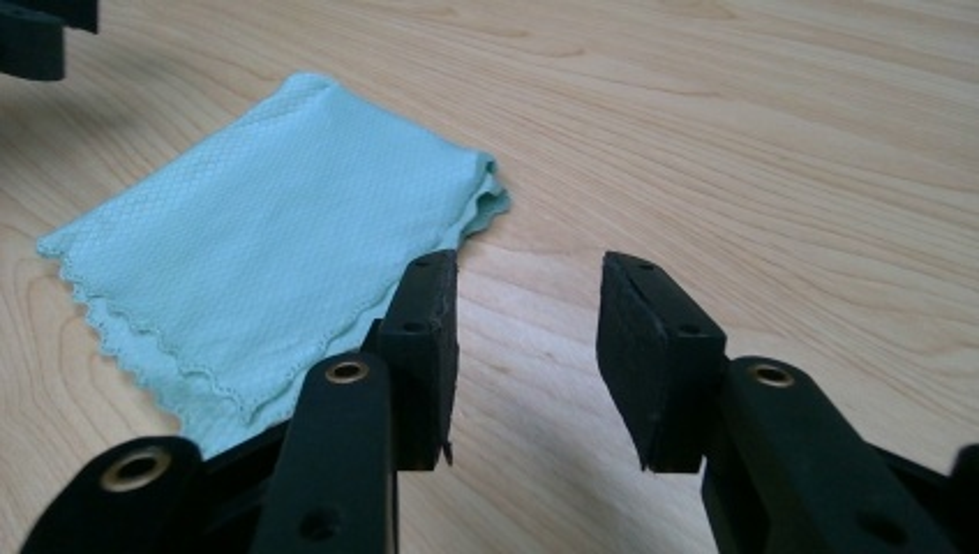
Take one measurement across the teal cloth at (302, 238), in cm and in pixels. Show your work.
Physical size ≈ 13.6 cm
Endpoints: (118, 357), (450, 143)
Size in pixels = √((450 − 118)² + (357 − 143)²) = 395 px
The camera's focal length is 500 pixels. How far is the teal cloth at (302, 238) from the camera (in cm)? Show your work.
Distance from the camera = focal length × physical size ÷ size in pixels = 500 × 13.6 ÷ 395 = 17.2 cm
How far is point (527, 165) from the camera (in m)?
0.19
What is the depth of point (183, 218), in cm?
19.5
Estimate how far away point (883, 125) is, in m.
0.19
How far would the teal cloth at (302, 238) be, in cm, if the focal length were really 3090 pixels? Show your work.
Distance from the camera = focal length × physical size ÷ size in pixels = 3090 × 13.6 ÷ 395 = 106.4 cm
